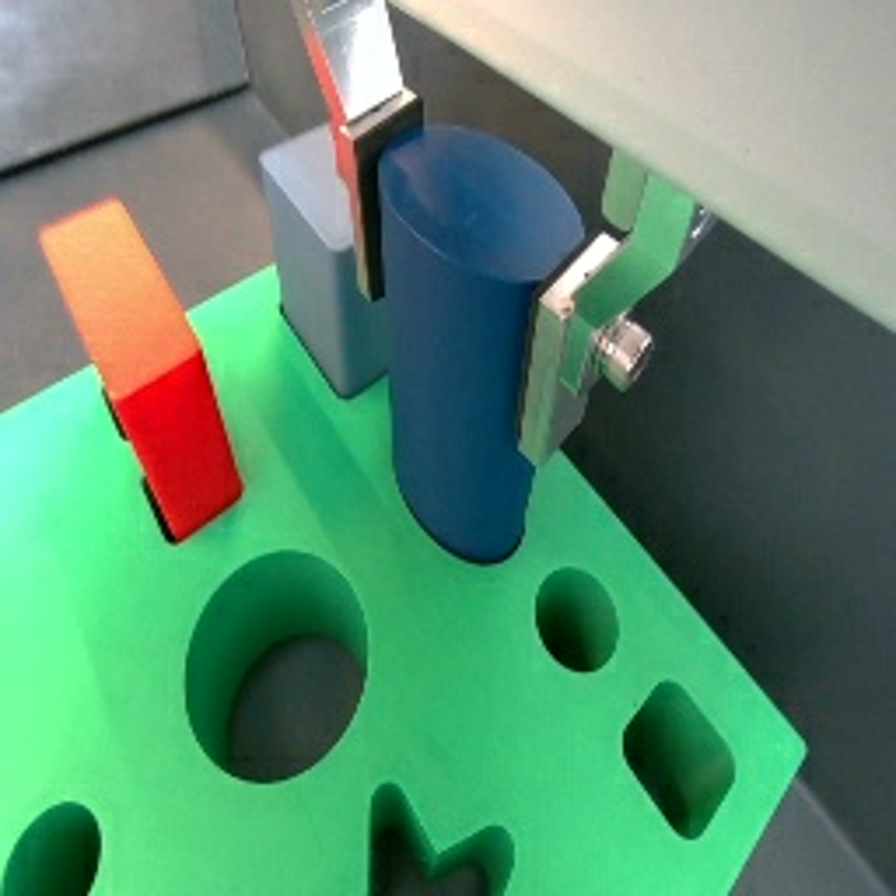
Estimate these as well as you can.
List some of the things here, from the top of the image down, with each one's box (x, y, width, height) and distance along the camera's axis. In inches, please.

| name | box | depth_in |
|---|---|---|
| gray-blue square block | [259, 126, 129, 270] | 7.3 |
| red rectangular block | [38, 200, 204, 339] | 5.6 |
| green shape sorting board | [0, 270, 805, 626] | 6.2 |

